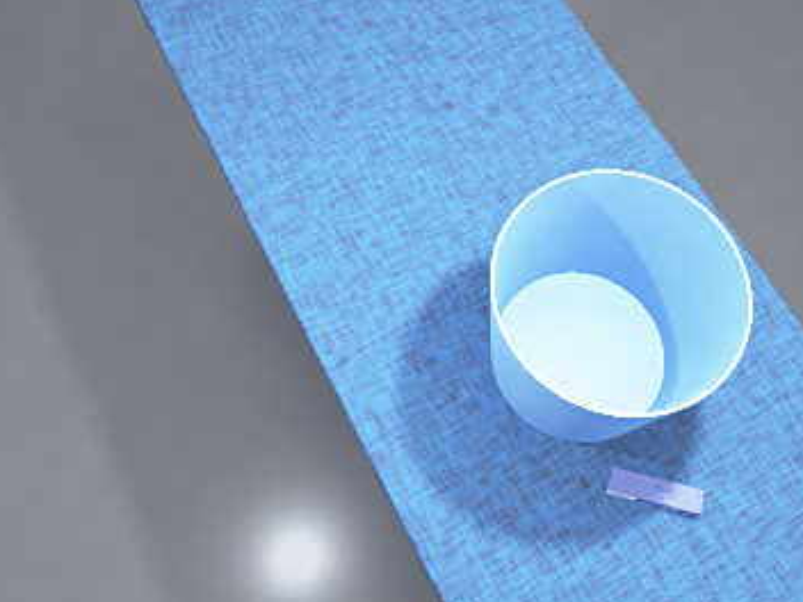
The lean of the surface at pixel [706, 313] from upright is 6°.
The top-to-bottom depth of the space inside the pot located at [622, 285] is 20 centimetres.
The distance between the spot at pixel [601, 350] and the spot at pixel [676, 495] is 17 centimetres.
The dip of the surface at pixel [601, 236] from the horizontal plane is 84°.
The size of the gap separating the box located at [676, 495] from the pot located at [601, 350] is 3 centimetres.
